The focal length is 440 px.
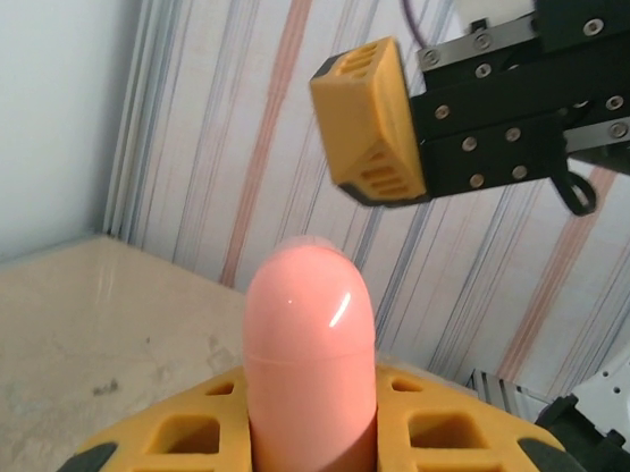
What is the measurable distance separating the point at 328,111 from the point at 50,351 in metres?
0.514

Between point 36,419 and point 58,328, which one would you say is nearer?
point 36,419

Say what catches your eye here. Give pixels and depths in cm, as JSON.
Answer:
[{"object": "pink charging case", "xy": [310, 354], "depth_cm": 6.2}, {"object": "striped wall", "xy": [234, 127], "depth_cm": 78.6}]

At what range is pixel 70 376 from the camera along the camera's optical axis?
0.478 metres

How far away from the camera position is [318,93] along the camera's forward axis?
0.130 metres

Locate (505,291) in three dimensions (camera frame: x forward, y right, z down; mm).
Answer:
(726, 311, 90)

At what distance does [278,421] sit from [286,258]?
24 millimetres

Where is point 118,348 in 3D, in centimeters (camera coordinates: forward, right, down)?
(54.3, -24.2, 13.9)

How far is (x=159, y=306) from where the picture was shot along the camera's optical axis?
657 mm

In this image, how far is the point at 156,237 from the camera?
874mm

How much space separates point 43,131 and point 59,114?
4.0 cm

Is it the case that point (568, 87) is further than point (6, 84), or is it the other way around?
point (6, 84)

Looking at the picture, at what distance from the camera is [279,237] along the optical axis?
809mm

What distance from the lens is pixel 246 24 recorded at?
741mm

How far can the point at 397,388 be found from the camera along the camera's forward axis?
0.264 feet

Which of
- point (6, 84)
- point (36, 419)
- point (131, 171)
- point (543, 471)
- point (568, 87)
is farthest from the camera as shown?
point (131, 171)

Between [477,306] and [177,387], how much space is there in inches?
19.35

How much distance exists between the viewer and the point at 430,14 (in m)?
0.671
